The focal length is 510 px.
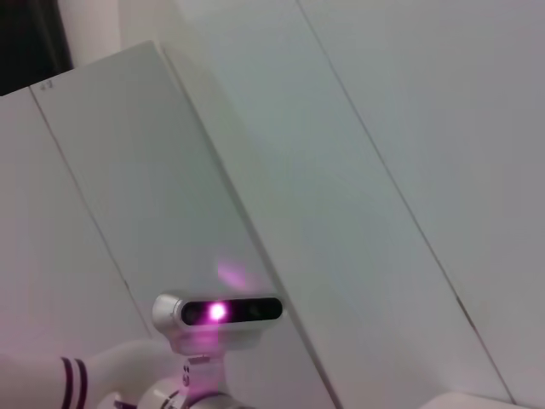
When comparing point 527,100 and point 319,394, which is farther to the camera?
point 319,394

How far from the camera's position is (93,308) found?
1.319m

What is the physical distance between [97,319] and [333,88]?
36.77 inches

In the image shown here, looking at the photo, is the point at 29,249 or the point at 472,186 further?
the point at 29,249

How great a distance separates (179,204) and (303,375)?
22.36 inches

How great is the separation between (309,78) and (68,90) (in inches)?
34.10

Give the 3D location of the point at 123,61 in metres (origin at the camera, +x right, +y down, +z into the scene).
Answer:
(-0.416, -0.388, 1.391)

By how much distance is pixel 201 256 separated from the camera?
1379 millimetres

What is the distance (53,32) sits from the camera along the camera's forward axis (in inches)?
112.22

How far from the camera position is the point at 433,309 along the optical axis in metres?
0.721

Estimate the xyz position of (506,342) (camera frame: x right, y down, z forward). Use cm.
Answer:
(26.7, 16.0, 61.0)

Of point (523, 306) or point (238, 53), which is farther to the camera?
point (238, 53)

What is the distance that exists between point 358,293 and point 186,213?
2.013 ft

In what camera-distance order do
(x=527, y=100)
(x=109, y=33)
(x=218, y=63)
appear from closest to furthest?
(x=527, y=100) < (x=218, y=63) < (x=109, y=33)

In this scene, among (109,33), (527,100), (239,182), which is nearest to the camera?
(527,100)

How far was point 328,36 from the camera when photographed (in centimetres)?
65.3

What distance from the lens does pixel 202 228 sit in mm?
1386

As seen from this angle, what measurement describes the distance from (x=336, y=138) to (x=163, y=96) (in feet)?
2.583

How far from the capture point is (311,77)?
735 mm

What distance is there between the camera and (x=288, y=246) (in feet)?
3.864

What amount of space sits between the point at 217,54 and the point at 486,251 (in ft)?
2.175

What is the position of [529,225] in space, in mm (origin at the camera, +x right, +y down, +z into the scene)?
(241, 18, 499)

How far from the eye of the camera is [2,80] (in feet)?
11.115
